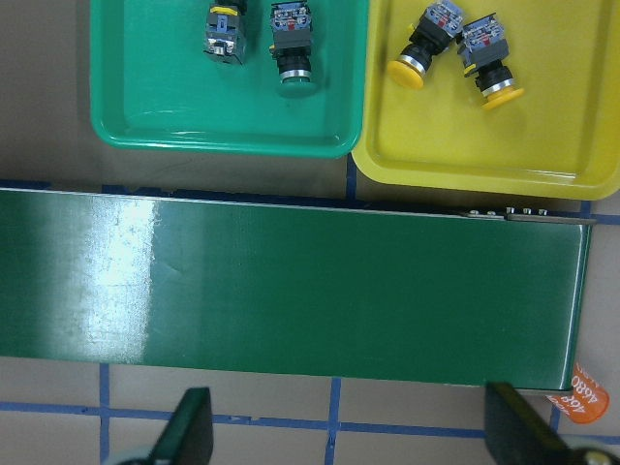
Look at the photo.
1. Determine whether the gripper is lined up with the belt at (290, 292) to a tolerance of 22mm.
no
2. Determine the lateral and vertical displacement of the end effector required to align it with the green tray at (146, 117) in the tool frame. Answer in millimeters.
The in-plane displacement from the gripper axis to the green tray at (146, 117) amounts to 171mm to the left and 137mm up.
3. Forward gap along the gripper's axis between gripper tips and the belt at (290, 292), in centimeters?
About 22.9cm along the axis.
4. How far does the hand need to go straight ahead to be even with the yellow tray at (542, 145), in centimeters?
The yellow tray at (542, 145) is 29.3cm ahead.
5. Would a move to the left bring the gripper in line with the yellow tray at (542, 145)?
no
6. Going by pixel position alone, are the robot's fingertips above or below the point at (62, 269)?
The robot's fingertips appear below the point at (62, 269) in the photo.
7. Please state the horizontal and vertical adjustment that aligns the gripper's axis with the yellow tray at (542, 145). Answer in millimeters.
It's 212mm to the right and 111mm up in the gripper's frame.
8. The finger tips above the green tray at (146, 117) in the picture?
No.
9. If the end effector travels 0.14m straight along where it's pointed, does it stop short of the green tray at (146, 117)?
yes
